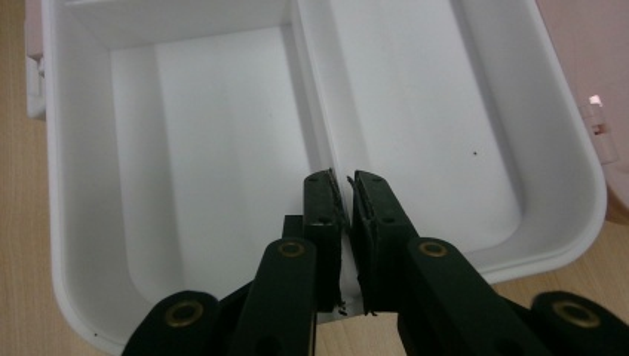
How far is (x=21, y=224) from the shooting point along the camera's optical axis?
0.698 ft

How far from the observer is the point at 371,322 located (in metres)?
0.205

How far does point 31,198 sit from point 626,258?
411 millimetres

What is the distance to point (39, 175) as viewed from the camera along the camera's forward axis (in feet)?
0.725

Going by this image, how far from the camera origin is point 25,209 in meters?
0.215

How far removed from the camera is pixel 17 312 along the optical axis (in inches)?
7.89

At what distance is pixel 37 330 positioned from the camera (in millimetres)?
199

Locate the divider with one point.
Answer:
(312, 97)

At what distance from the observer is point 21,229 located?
21.2 cm

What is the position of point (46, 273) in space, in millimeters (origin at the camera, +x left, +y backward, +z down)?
(172, -207, 62)

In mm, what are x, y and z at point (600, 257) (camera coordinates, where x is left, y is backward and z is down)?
(-199, -223, 56)

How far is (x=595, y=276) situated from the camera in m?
0.220
